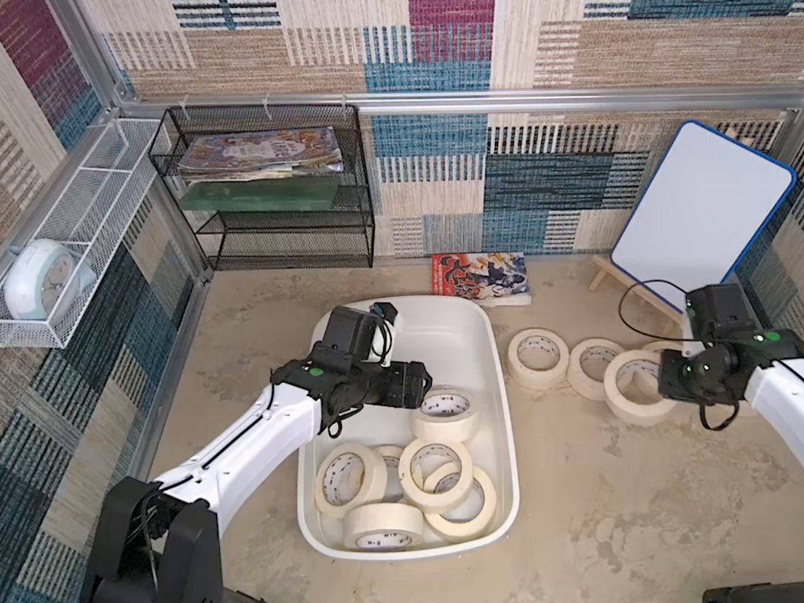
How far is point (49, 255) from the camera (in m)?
0.648
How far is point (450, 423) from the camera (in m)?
0.861
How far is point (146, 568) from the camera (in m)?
0.457
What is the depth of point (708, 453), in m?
0.940
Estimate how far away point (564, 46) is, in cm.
91.6
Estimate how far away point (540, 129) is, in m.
1.044
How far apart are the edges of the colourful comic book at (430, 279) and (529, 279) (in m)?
0.211
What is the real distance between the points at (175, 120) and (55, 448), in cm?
56.2
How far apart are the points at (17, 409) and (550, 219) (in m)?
0.987
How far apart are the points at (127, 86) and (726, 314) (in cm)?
100.2
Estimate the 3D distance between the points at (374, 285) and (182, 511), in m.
0.779
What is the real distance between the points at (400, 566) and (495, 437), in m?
0.256
